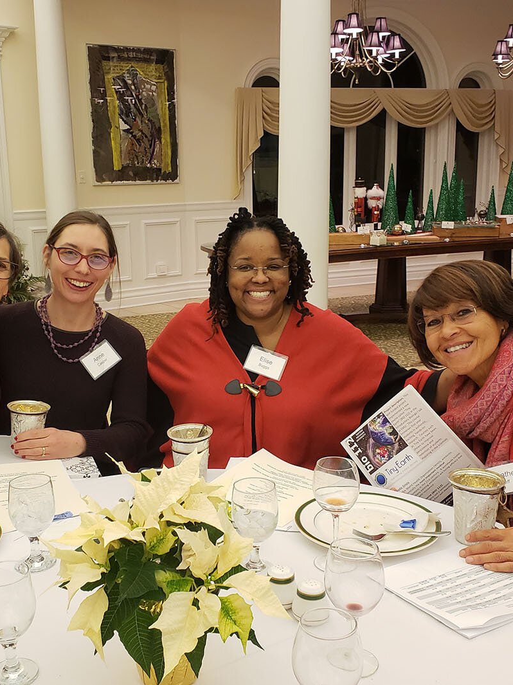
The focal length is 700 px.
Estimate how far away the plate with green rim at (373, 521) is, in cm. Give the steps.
Edges: (296, 509), (439, 531)
Physical span ≈ 31.3 cm
Span in the image = √((439 - 296)² + (531 - 509)²) = 145 px
Distance from the camera = focal length × physical span / span in the image = 700 × 31.3 / 145 = 151.1 cm
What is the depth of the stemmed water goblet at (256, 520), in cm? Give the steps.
Edges: (253, 477), (253, 570)
Physical span ≈ 16.6 cm
Span in the image = 570 - 477 = 93 px
Distance from the camera = focal length × physical span / span in the image = 700 × 16.6 / 93 = 124.9 cm
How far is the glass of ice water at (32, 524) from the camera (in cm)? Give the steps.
Edges: (31, 473), (31, 572)
Physical span ≈ 18.3 cm
Span in the image = 572 - 473 = 99 px
Distance from the camera = focal length × physical span / span in the image = 700 × 18.3 / 99 = 129.4 cm
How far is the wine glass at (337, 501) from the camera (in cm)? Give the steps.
Edges: (324, 457), (324, 568)
Physical span ≈ 22.3 cm
Span in the image = 568 - 457 = 111 px
Distance from the camera = focal length × physical span / span in the image = 700 × 22.3 / 111 = 140.6 cm
